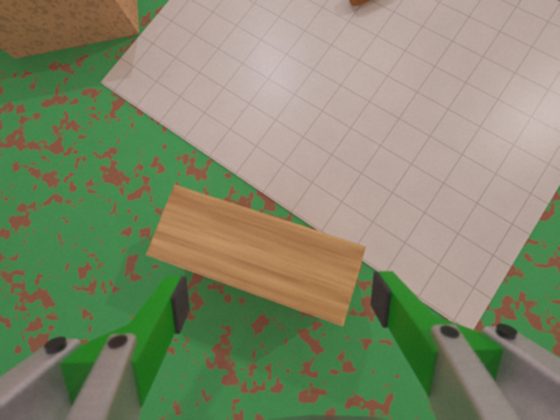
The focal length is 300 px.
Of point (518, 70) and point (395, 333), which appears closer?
point (395, 333)

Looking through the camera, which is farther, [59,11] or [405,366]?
[59,11]

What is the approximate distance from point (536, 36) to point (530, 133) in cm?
7.7

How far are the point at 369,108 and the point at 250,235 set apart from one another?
0.448ft

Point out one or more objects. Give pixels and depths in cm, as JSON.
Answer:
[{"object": "block", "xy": [258, 254], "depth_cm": 15.4}]

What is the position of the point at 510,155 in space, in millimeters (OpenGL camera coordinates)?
(158, 37, -207)

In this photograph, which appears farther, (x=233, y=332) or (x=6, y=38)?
(x=6, y=38)

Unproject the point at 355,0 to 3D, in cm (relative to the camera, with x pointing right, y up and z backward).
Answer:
(5.8, 15.9, -22.9)

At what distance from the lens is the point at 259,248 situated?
15.4cm

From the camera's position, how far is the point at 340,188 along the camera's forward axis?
0.212m

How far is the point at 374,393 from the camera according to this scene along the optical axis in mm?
187

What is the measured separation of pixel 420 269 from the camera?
0.649 ft

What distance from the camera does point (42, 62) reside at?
0.254 m

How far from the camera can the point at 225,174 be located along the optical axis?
22.2cm

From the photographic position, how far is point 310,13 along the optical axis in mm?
241

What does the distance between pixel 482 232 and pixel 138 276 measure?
23.6 cm

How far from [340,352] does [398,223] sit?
92mm

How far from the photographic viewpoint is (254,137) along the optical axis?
0.225 meters
